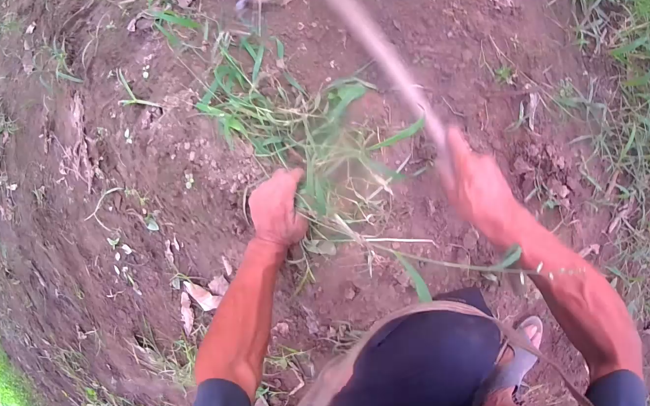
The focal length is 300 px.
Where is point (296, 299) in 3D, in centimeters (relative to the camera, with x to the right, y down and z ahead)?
(-5.5, 18.0, 54.3)

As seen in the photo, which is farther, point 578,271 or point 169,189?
point 169,189

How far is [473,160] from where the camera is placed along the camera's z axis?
1.076ft

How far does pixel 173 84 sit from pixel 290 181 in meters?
0.274

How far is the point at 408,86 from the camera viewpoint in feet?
1.279

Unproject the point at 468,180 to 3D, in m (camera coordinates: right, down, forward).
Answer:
(0.169, -0.026, 0.328)

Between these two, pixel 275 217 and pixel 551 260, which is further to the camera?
pixel 275 217

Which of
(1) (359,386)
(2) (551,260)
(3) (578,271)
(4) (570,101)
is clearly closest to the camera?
(3) (578,271)

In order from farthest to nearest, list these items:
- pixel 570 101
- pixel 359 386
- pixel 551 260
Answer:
pixel 570 101 → pixel 359 386 → pixel 551 260

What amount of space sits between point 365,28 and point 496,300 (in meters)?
0.555

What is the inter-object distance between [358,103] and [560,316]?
416 millimetres

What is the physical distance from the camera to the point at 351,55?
44.6cm

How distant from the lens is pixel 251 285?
39.3 centimetres

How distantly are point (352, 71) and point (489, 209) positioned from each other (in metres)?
0.296

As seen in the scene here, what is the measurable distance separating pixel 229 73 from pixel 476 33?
415mm

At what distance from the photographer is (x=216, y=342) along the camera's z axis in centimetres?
31.3

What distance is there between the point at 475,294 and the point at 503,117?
11.84 inches

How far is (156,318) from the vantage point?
65.0cm

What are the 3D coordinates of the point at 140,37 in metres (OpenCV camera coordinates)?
(-0.374, -0.323, 0.453)

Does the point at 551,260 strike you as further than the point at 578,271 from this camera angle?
Yes

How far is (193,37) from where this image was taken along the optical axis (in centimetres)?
44.6

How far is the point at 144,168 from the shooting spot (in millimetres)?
469

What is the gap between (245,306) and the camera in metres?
0.362
